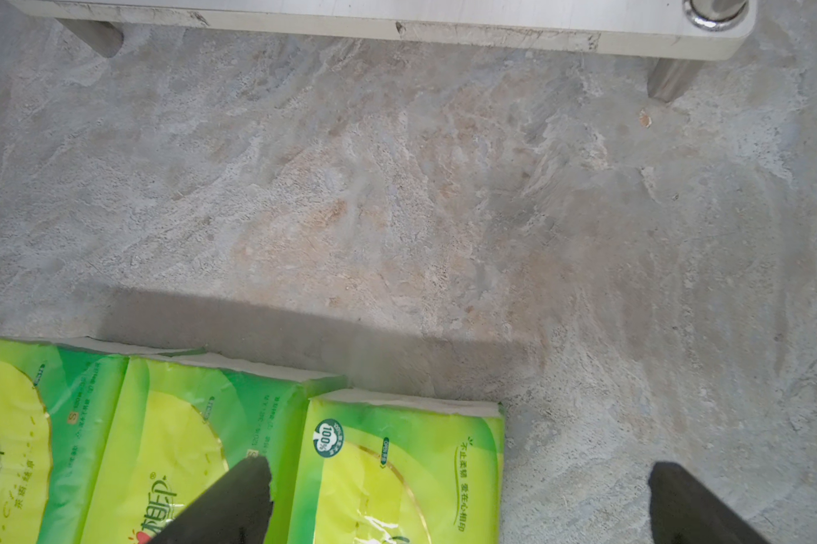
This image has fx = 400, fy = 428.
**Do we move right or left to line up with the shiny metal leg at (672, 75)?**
right

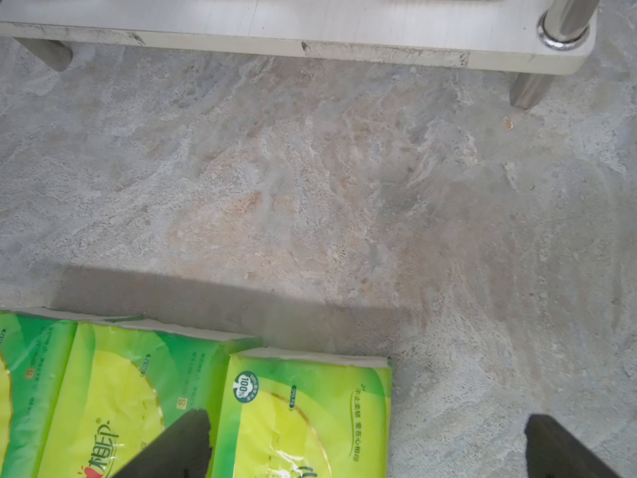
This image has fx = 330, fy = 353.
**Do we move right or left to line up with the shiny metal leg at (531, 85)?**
right

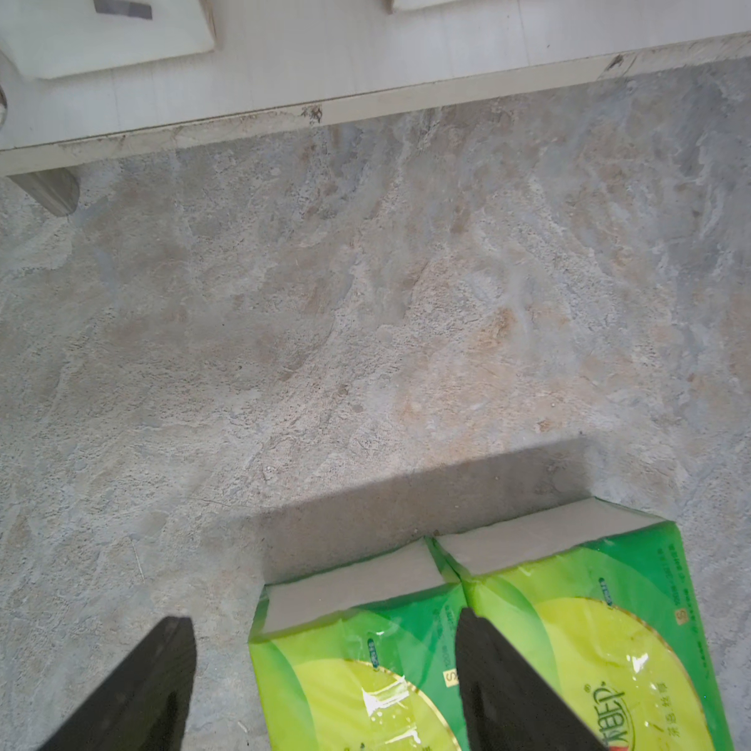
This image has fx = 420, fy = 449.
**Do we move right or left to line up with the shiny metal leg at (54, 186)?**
left

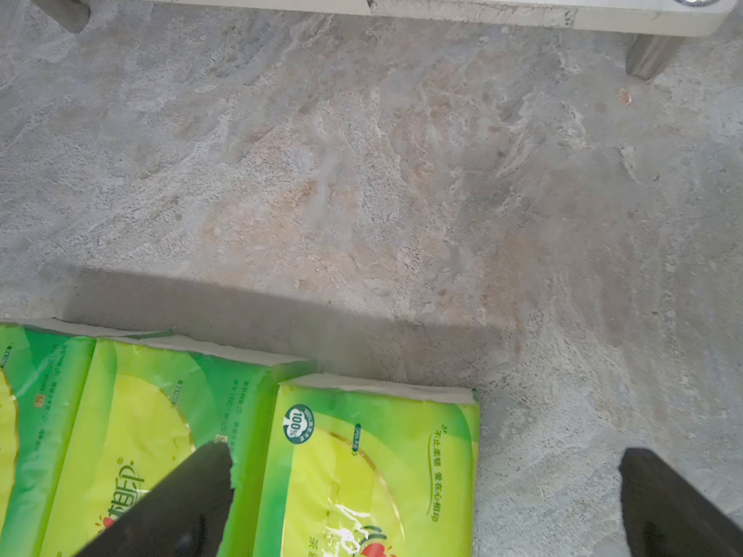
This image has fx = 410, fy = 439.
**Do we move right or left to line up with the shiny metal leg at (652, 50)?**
right

